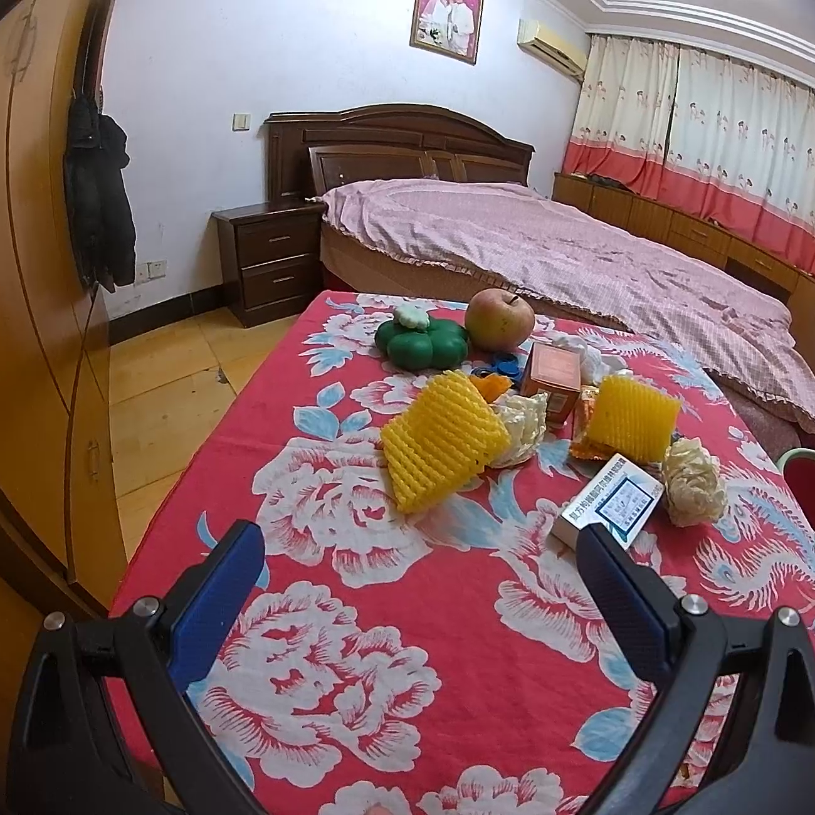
Any idea how wide the apple at (498, 315) is? Answer in millimetres.
Answer: 73
In this image, is the green toy at (414, 340) narrower than 150 millimetres? Reply YES or NO.
Answer: YES
Tell me: the orange box at (553, 369) or the green toy at (414, 340), which is nearer the camera?
Answer: orange box
